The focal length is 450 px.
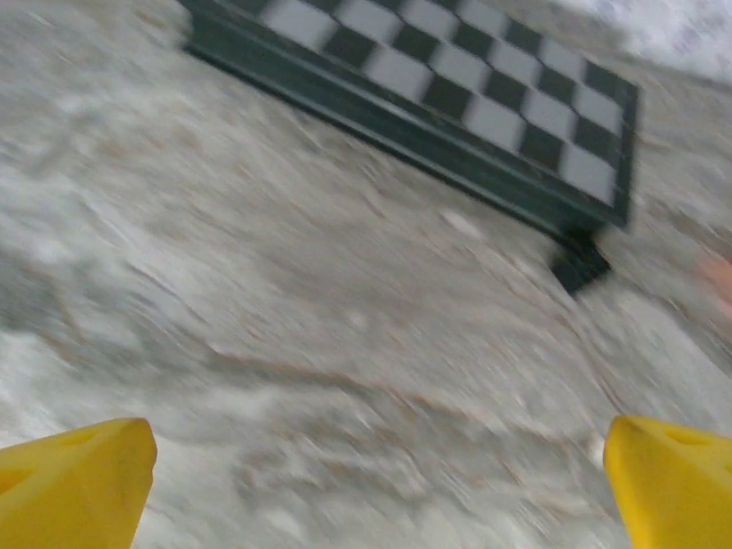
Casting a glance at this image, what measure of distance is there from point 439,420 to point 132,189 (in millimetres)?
233

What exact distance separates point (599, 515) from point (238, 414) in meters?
0.220

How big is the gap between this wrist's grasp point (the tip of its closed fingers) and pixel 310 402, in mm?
164

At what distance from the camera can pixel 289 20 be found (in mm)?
317

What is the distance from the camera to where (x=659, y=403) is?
0.311 metres

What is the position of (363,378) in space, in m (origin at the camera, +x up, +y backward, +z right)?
(-0.060, -0.263, -0.005)

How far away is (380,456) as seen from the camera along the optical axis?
0.246 meters

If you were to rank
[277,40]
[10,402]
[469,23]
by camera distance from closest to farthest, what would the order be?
[10,402]
[277,40]
[469,23]

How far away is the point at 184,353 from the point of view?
242 mm

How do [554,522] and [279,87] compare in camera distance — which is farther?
[279,87]

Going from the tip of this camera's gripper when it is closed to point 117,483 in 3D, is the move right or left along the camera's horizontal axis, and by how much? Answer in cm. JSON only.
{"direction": "left", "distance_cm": 4.8}

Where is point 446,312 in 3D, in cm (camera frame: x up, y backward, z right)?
(-2.5, -29.7, 4.9)

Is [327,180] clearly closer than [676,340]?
Yes

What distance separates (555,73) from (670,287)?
0.664ft

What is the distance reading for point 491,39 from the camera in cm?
37.4

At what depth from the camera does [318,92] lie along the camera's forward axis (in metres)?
0.321

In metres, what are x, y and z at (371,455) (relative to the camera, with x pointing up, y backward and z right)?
(-0.099, -0.245, 0.000)

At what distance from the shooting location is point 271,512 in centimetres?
22.1

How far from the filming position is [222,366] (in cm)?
24.4

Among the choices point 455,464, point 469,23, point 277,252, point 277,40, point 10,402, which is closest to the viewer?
point 10,402

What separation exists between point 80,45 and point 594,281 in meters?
0.404

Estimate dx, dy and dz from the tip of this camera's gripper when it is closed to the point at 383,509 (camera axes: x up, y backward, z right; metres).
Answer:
(-0.088, -0.142, 0.005)

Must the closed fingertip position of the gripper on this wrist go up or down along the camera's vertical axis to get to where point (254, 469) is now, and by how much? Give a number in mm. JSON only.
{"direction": "down", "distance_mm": 64}

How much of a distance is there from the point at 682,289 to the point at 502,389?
20.1 centimetres

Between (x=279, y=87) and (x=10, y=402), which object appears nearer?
(x=10, y=402)

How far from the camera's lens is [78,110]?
11.33 inches

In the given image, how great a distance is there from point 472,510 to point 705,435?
19.8 centimetres
